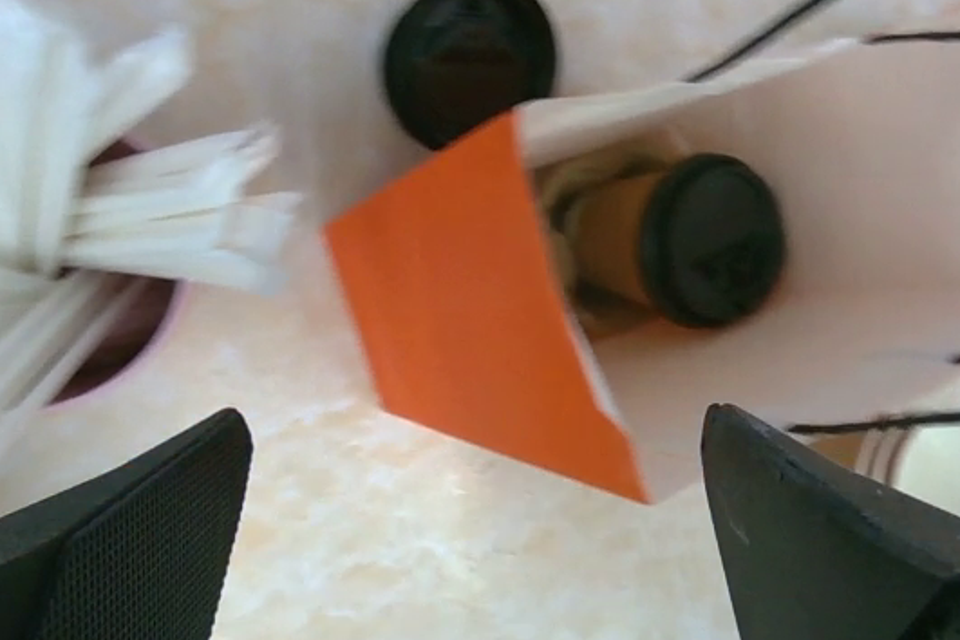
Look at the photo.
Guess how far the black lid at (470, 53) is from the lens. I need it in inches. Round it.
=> about 17 in
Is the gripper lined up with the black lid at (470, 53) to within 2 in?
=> no
